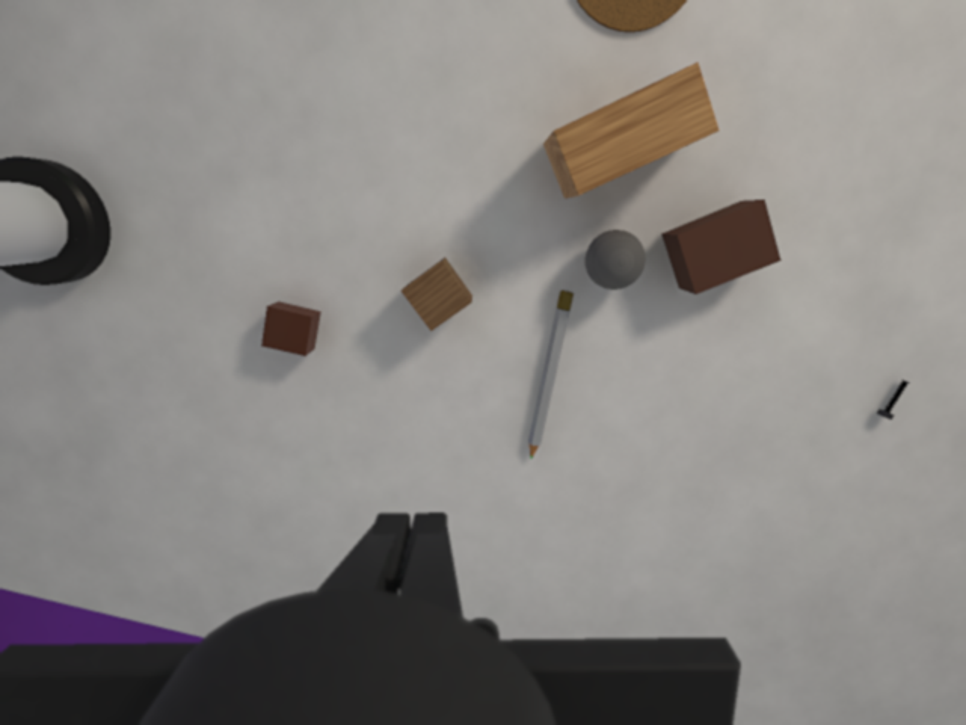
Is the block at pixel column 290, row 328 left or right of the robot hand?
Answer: Left
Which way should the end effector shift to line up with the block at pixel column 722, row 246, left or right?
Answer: Right
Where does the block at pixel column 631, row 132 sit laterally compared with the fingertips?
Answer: Right: 10.9 cm
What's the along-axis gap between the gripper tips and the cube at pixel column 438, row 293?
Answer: Approx. 26.3 cm
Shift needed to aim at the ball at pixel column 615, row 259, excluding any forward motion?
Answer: Right: 10.9 cm; up: 4.8 cm
